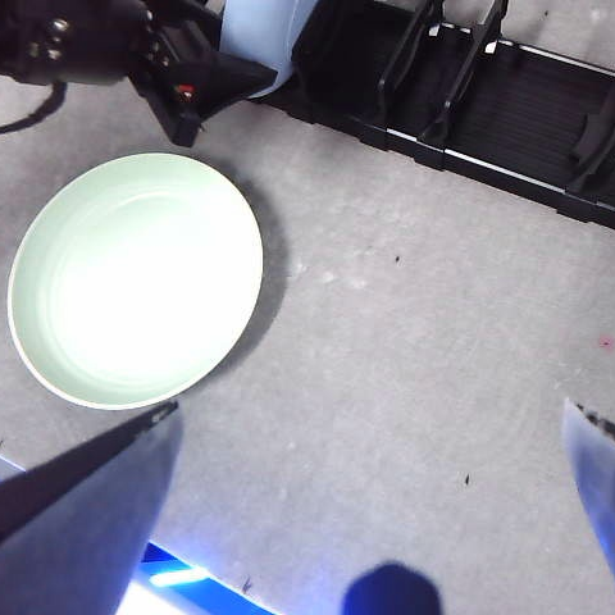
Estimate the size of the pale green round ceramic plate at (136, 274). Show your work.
Physical size: about 20.2 cm
Opposite edges: (37, 378), (231, 184)
Size in pixels = sqrt((231 - 37)^2 + (378 - 184)^2) = 274 px
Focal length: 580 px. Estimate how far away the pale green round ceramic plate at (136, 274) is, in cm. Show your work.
Depth = focal length * physical size / size in pixels = 580 * 20.2 / 274 = 42.8 cm
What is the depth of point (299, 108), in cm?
46.2
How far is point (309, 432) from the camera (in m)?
0.409
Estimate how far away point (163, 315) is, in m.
0.447
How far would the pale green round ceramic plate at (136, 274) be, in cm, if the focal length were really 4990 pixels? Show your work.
Depth = focal length * physical size / size in pixels = 4990 * 20.2 / 274 = 367.9 cm
